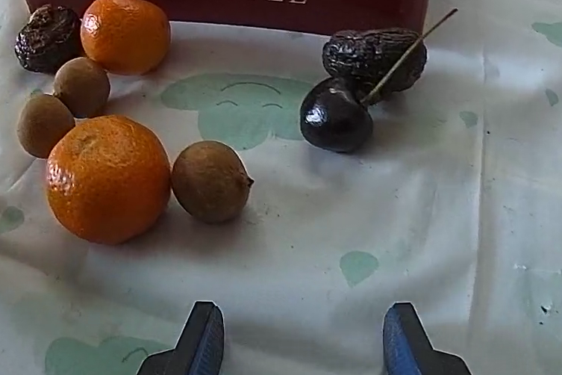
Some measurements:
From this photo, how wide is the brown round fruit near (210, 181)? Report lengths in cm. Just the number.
2.3
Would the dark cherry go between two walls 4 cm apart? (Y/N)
Y
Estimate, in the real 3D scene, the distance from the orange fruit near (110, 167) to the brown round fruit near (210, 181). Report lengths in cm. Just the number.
3.0
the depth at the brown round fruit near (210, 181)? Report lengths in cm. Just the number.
13.5
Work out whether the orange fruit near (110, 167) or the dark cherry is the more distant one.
dark cherry
